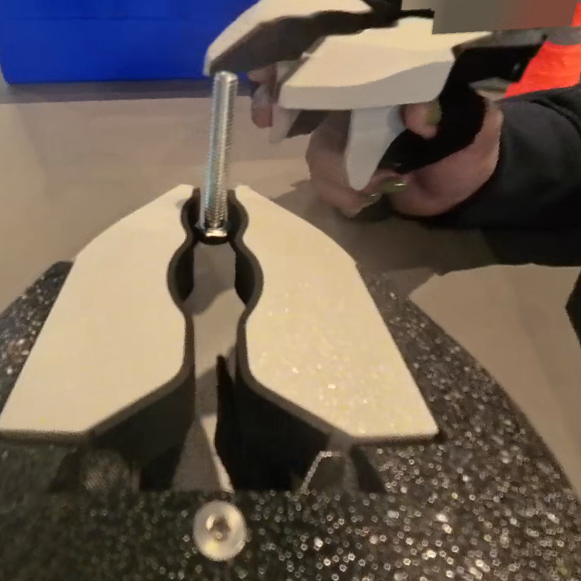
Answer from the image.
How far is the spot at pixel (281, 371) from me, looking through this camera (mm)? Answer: It's 76 millimeters away.
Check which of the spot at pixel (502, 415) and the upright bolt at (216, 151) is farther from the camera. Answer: The upright bolt at (216, 151) is further away.
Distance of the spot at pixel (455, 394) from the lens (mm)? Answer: The camera is 78 millimeters from the spot at pixel (455, 394).
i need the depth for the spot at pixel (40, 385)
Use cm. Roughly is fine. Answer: Roughly 7 centimeters.
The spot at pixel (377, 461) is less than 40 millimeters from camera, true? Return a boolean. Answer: False
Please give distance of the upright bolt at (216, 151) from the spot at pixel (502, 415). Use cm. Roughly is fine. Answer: It's about 8 centimeters.
